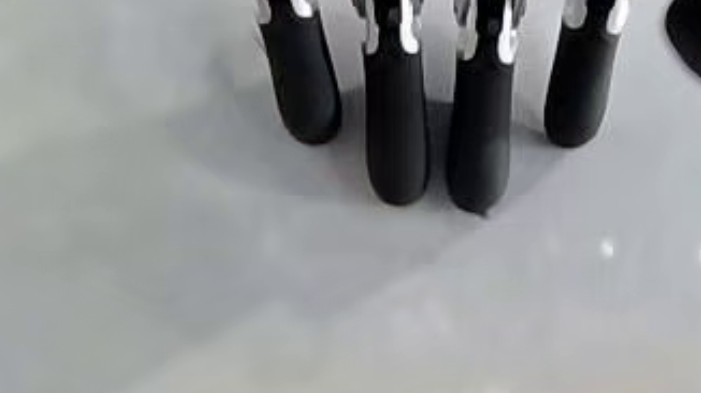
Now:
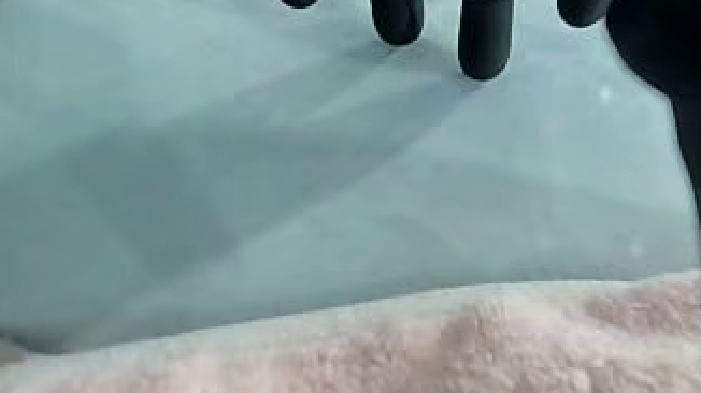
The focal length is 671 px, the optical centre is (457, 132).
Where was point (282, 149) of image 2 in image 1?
out of view
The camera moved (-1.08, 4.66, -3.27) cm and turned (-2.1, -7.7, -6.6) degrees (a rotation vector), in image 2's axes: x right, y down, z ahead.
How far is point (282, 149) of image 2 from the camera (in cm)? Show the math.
Match in image 1: out of view, so can't triangulate
Depth ≈ 20.3 cm
